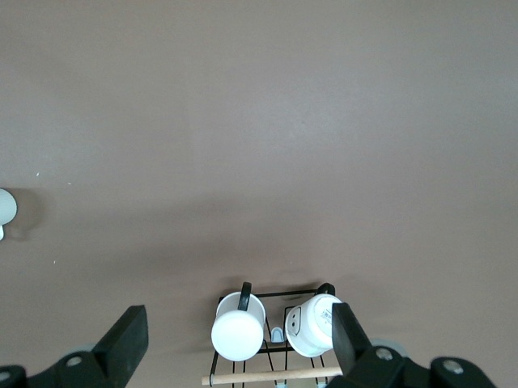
**Question:** From fingertips to the cup at pixel x=238, y=327, what's the distance? No need to be exact.
**Answer:** Approximately 38 centimeters.

